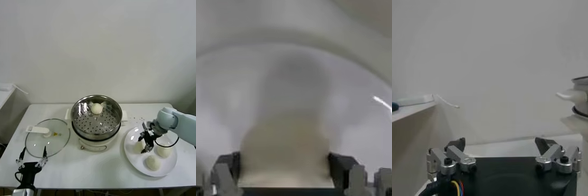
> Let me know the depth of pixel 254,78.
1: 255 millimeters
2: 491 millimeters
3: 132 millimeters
1
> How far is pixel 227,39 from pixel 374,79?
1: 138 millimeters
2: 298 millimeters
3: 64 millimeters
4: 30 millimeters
1
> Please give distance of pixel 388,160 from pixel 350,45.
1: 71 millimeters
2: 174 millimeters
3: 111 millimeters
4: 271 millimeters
3
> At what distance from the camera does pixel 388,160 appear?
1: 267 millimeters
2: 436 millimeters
1
